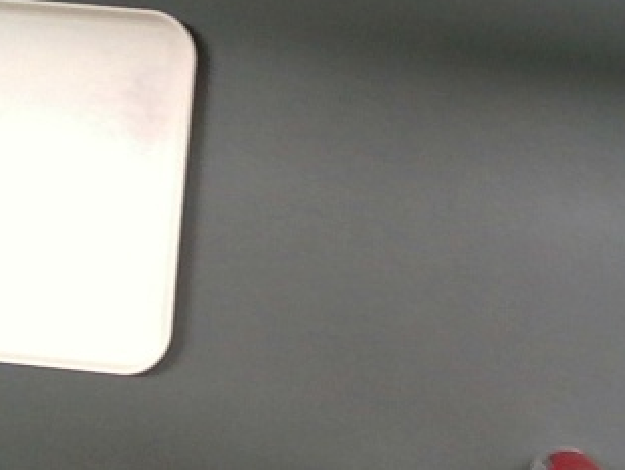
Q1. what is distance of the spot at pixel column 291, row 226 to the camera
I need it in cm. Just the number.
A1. 58.1

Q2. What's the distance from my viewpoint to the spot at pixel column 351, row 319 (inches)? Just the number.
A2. 22.7

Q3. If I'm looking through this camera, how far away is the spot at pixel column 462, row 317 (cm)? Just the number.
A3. 56.6

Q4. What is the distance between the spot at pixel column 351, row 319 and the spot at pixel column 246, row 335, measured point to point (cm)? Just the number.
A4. 7.9

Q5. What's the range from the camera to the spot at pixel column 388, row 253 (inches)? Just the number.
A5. 22.5

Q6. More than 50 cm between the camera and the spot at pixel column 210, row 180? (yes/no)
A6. Yes.

